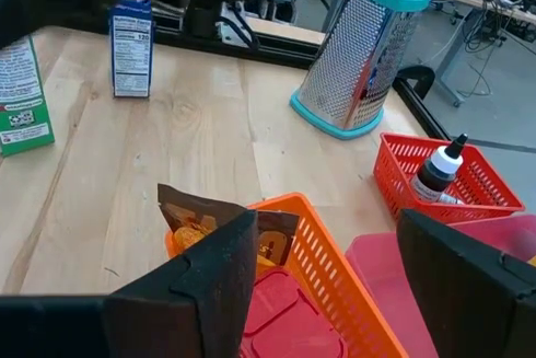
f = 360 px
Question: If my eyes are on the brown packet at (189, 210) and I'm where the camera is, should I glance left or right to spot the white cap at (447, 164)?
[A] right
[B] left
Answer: A

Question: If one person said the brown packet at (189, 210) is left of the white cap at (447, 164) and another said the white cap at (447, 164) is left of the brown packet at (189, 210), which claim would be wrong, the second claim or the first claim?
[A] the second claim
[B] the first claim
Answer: A

